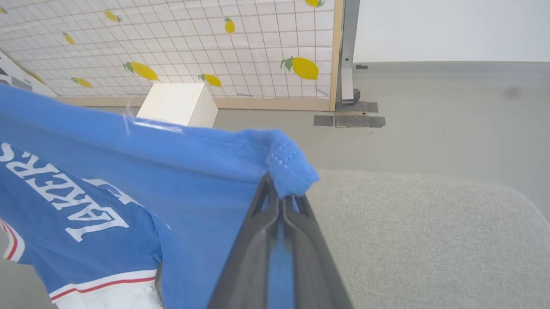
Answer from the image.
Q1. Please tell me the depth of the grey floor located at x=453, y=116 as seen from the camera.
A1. 33.6 inches

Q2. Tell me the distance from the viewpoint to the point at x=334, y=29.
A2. 26.0 inches

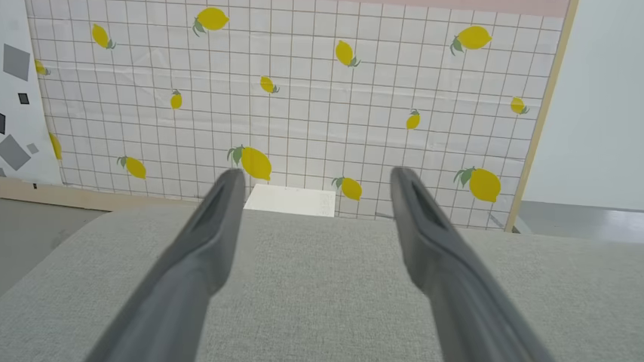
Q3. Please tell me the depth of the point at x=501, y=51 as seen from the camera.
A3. 32.3 inches

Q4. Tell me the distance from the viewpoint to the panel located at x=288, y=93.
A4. 34.7 inches

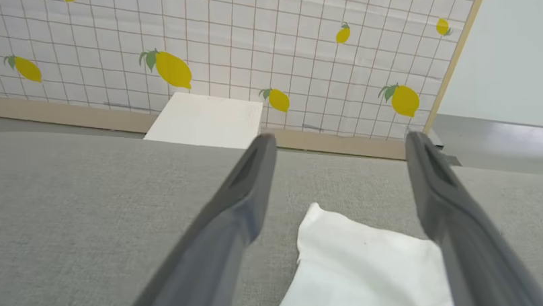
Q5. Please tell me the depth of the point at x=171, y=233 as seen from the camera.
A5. 10.7 inches

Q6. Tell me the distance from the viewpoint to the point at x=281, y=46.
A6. 30.1 inches

